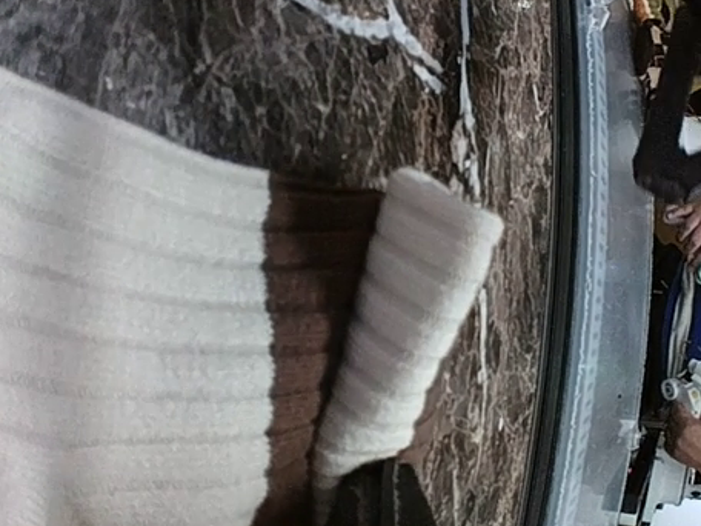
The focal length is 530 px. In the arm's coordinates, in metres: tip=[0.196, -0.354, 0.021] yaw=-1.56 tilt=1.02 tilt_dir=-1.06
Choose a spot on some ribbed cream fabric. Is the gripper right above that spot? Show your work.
Ribbed cream fabric: at (82, 331)
Spot straight below the gripper: (351, 477)
Offset right in the picture ≈ -0.052 m
Offset up in the picture ≈ 0.040 m
Picture right, in the arm's axes = (cos(yaw), sin(yaw)) = (cos(-1.56), sin(-1.56)) = (0.011, -1.000)
Picture up, in the arm's axes = (-sin(yaw), cos(yaw)) = (1.000, 0.011)
Move = offset right × picture right + offset up × picture up = -0.052 × (0.011, -1.000) + 0.040 × (1.000, 0.011) = (0.039, 0.052) m
Goal = tip + move = (0.196, -0.354) + (0.039, 0.052) = (0.235, -0.302) m
Length of the move = √(0.039² + 0.052²) = 0.065 m
Lined up (within 0.02 m)? 0.065 ≥ 0.02, so no
